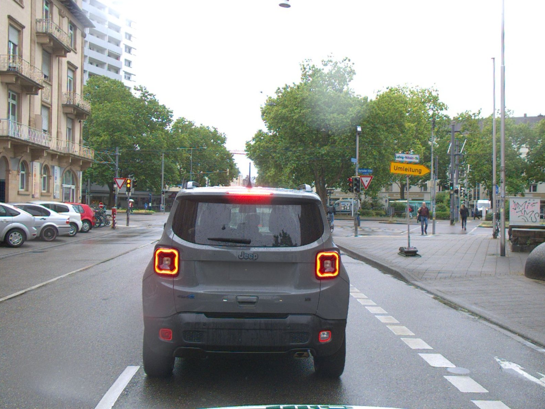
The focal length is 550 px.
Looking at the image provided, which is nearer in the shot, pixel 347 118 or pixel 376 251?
pixel 376 251

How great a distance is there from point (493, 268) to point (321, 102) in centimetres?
6036

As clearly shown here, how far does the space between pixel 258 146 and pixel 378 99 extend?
17.0 metres

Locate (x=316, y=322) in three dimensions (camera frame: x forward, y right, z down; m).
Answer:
(4.41, 0.35, 0.90)

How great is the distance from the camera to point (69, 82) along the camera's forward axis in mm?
43111

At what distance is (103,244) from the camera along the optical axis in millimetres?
22052

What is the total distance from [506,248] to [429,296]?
30.0 ft

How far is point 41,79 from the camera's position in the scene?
1362 inches

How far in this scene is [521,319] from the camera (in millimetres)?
7703

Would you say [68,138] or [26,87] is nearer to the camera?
[26,87]

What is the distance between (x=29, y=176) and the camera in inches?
1378

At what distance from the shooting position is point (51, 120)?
39.0m

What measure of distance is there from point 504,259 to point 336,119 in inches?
2201

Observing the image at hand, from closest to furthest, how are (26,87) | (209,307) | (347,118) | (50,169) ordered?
(209,307) → (26,87) → (50,169) → (347,118)

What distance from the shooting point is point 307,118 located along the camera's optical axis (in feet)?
233

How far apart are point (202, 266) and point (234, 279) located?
0.29m

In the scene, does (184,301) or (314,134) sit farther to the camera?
(314,134)

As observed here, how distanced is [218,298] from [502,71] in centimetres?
1401

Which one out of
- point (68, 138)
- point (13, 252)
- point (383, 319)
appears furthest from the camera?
point (68, 138)

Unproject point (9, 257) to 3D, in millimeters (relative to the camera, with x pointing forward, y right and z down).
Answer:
(17068, -8113, 1547)

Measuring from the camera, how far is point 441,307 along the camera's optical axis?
28.3 ft

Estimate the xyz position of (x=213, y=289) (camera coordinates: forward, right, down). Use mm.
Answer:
(4344, -468, 637)

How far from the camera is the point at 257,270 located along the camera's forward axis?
4382 millimetres
